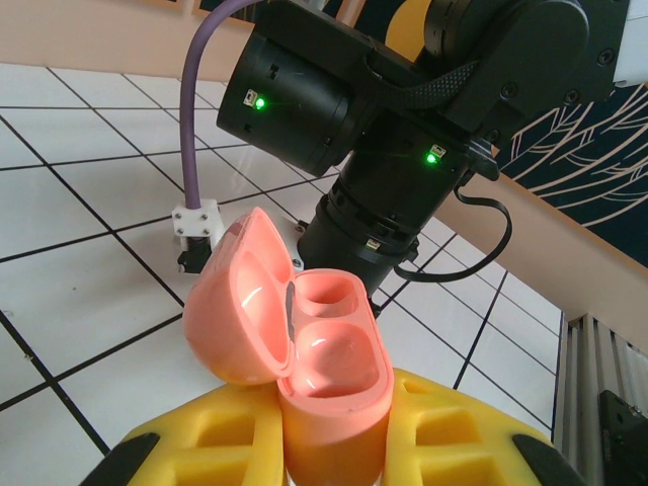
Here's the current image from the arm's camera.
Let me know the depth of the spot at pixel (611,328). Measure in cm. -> Somewhere near 65.2 cm.
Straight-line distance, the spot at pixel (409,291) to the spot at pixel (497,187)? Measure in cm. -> It comes to 33.2 cm.
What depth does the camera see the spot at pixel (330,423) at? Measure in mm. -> Its depth is about 66 mm.
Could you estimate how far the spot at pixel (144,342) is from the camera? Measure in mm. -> The camera is 269 mm from the spot at pixel (144,342).
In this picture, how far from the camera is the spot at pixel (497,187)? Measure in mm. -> Its depth is about 687 mm.
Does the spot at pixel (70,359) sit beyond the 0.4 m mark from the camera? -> No
